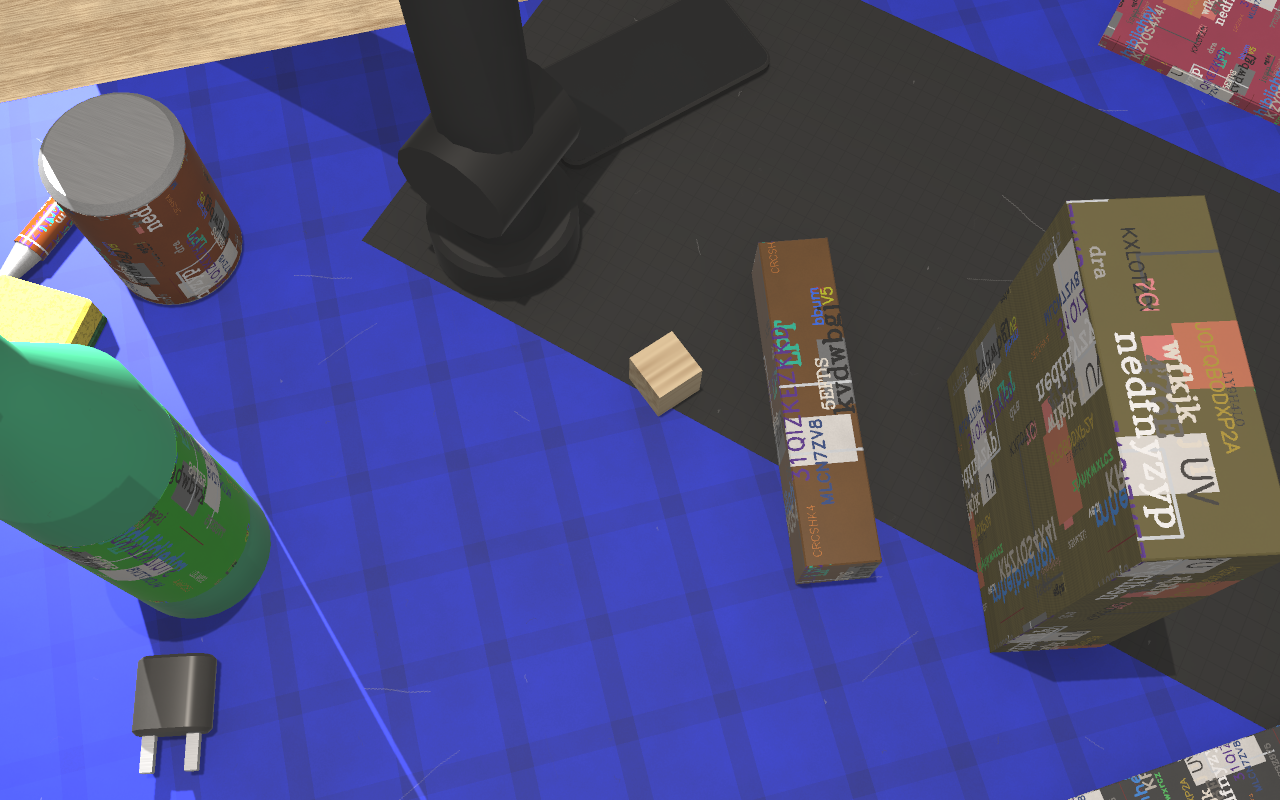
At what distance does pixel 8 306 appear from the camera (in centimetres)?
67.5

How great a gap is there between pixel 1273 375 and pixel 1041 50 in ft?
0.82

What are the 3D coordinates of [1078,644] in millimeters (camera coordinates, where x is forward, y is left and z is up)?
(627, -228, -127)

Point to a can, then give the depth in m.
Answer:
(141,197), 0.607 m

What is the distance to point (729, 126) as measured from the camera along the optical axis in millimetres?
756

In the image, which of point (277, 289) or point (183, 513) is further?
point (277, 289)

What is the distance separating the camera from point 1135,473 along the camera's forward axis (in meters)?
0.46

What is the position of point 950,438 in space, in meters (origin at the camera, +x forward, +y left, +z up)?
(0.682, -0.175, -0.022)

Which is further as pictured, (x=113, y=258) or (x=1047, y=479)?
(x=113, y=258)

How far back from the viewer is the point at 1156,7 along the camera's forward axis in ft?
2.57

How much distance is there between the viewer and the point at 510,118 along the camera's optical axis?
22.88 inches

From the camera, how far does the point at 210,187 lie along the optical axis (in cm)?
66.1

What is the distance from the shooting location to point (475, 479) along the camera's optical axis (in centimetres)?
66.9

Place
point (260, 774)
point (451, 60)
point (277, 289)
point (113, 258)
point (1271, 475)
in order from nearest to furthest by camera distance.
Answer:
1. point (1271, 475)
2. point (451, 60)
3. point (260, 774)
4. point (113, 258)
5. point (277, 289)

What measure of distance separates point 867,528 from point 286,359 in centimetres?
34.0

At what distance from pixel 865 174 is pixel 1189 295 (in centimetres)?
28.3

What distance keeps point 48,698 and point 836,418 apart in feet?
1.43

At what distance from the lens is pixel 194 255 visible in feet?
2.19

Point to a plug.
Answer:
(174,704)
